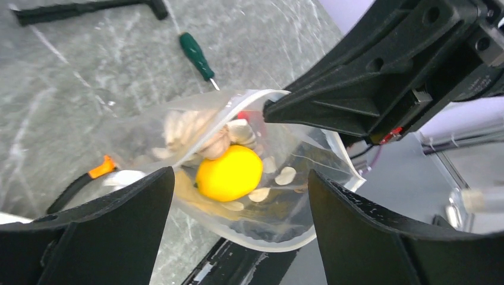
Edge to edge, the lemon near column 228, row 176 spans 0.052 meters.
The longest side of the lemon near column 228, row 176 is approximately 0.081 meters.
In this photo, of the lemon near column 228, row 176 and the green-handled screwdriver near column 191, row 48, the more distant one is the green-handled screwdriver.
